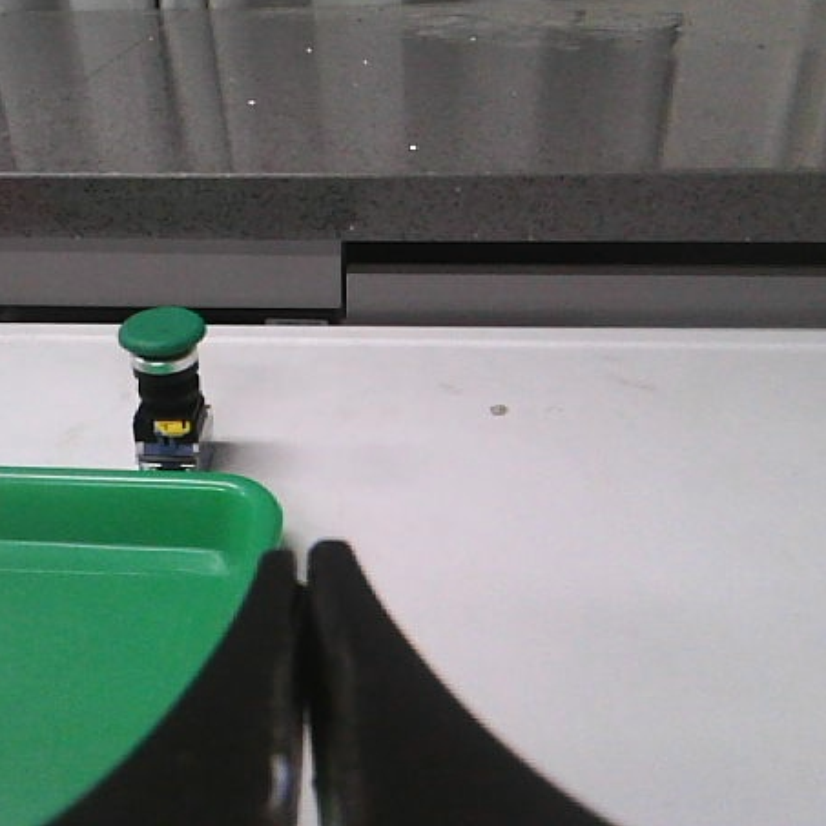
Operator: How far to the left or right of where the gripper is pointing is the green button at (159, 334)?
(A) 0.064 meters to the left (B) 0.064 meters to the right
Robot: (A)
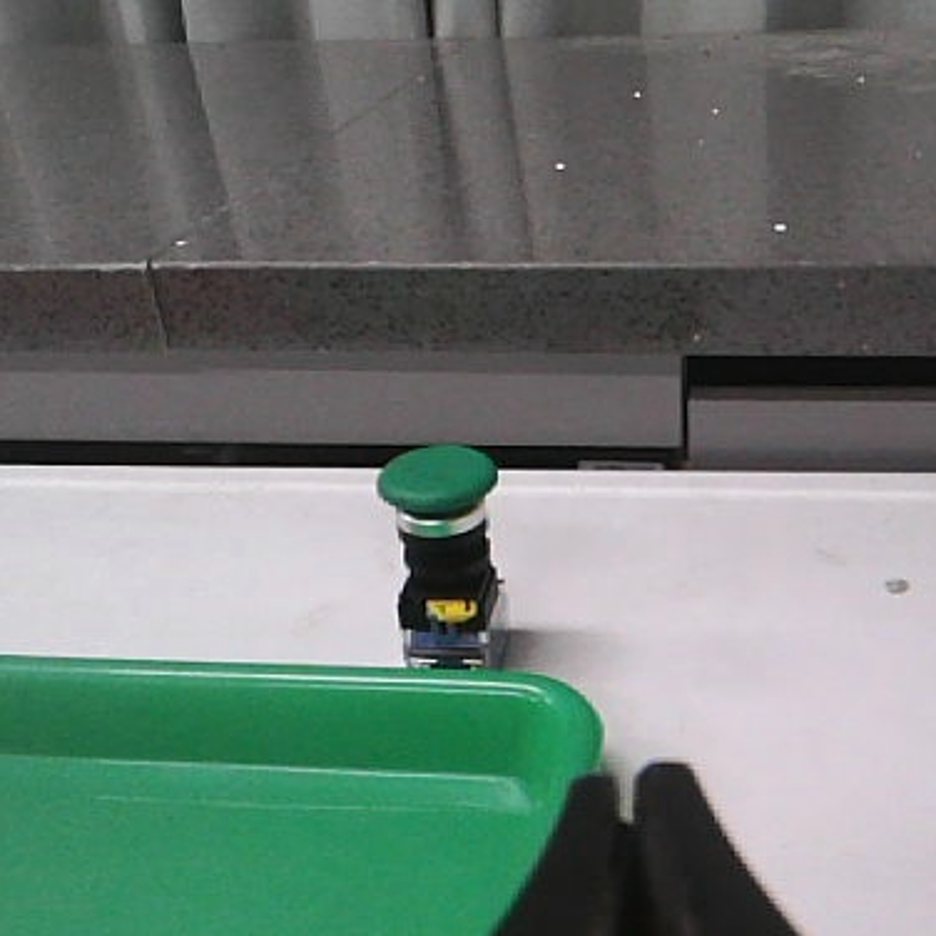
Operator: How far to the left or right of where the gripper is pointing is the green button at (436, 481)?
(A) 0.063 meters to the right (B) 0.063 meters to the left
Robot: (B)
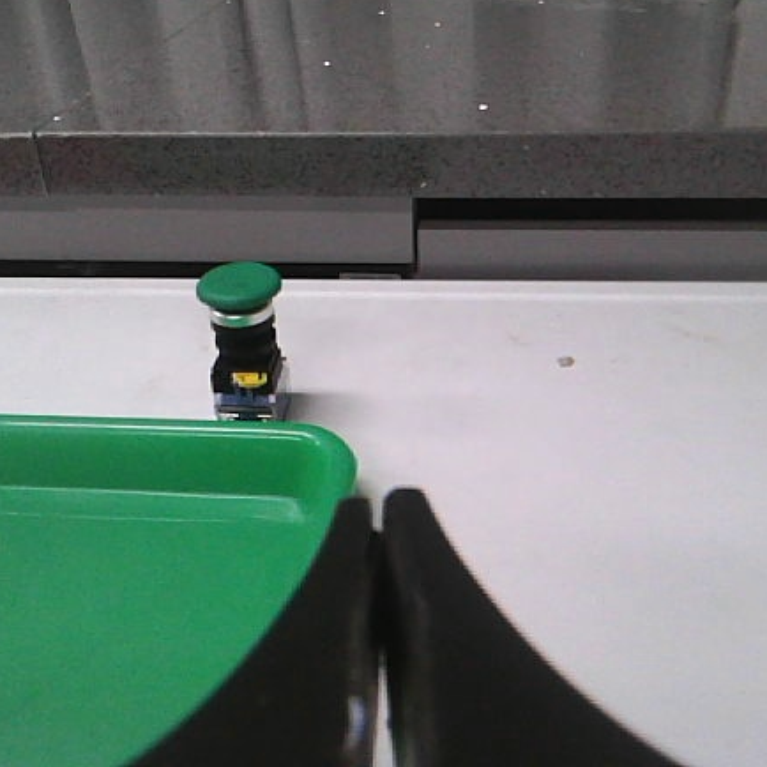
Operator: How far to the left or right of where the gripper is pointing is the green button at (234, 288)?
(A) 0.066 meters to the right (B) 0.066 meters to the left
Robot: (B)
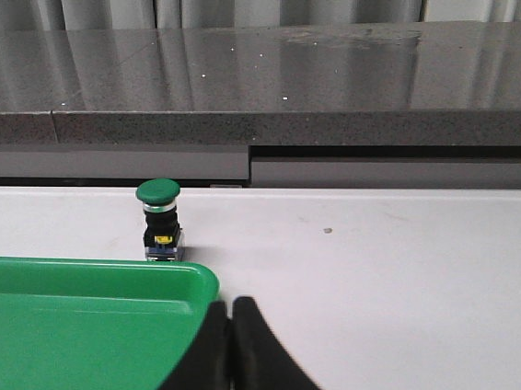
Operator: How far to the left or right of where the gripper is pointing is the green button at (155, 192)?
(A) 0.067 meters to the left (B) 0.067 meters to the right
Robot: (A)
